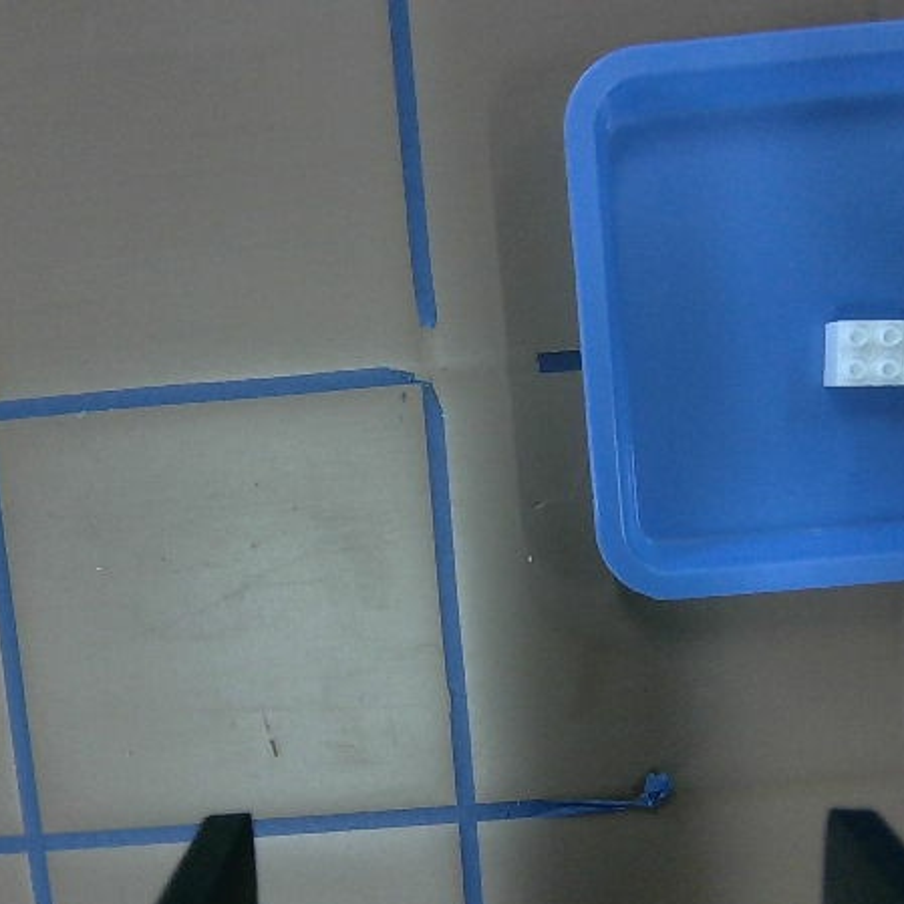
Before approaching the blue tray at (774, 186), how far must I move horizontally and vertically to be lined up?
right by 13.8 cm, then up by 17.3 cm
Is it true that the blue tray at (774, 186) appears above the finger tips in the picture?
yes
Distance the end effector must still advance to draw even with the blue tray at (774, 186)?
33.6 cm
